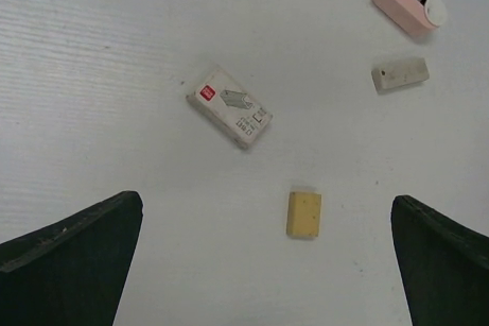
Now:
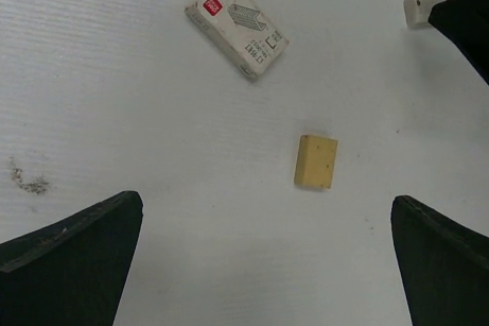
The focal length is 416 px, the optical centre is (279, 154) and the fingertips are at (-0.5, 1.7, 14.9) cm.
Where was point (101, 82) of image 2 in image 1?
[120, 160]
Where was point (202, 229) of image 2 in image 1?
[207, 279]
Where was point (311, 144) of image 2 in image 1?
[298, 200]
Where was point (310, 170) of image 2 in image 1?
[299, 222]
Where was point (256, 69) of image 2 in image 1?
[246, 140]
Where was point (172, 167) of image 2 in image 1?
[180, 226]
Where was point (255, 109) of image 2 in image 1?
[248, 173]
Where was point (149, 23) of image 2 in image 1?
[157, 110]
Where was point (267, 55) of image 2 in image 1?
[255, 128]
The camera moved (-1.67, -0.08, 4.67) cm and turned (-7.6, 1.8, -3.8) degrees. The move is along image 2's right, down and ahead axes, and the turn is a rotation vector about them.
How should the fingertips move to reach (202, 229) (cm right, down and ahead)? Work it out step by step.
Match in image 1: (207, 279)
Lens distortion: small
Without the rotation = (207, 279) rotated by (7.6, -1.8, 3.8) degrees = (190, 216)
Parallax in y = 216 - 229 = -13 px
Pixels from centre = 216 - 154 = 62 px
Depth = (focal length * move down - pixels from centre * move ahead) / parallax = (416 * (-0.08) - 62 * 4.67) / (-13) = (-33.28 - 289.54) / (-13) = -322.82 / (-13) = 24.8 cm
Right of the camera = (x - centre x) * depth / focal length = (202 - 279) * 24.8 / 416 = -4.6 cm
Down from the camera = (y - centre y) * depth / focal length = (229 - 154) * 24.8 / 416 = 4.5 cm
Offset = (right, down, depth) - fingertips = (-4.6, 4.5, 24.8) - (-0.5, 1.7, 14.9) = (-4.1, 2.8, 9.9) cm
Would the fingertips close on that exact spot? no
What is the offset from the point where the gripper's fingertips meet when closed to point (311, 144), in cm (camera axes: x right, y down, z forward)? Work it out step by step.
Match in image 1: (298, 200)
Lens distortion: small
Without the rotation = (298, 200) rotated by (7.6, -1.8, 3.8) degrees = (284, 145)
Parallax in x = 284 - 311 = -27 px
Pixels from centre = 284 - 279 = 5 px
Depth = (focal length * move right - pixels from centre * move ahead) / parallax = (416 * (-1.67) - 5 * 4.67) / (-27) = (-694.72 - 23.35) / (-27) = -718.07 / (-27) = 26.6 cm
Right of the camera = (x - centre x) * depth / focal length = (311 - 279) * 26.6 / 416 = 2.0 cm
Down from the camera = (y - centre y) * depth / focal length = (144 - 154) * 26.6 / 416 = -0.6 cm
Offset = (right, down, depth) - fingertips = (2.0, -0.6, 26.6) - (-0.5, 1.7, 14.9) = (2.5, -2.3, 11.7) cm
Would the fingertips close on that exact spot? no
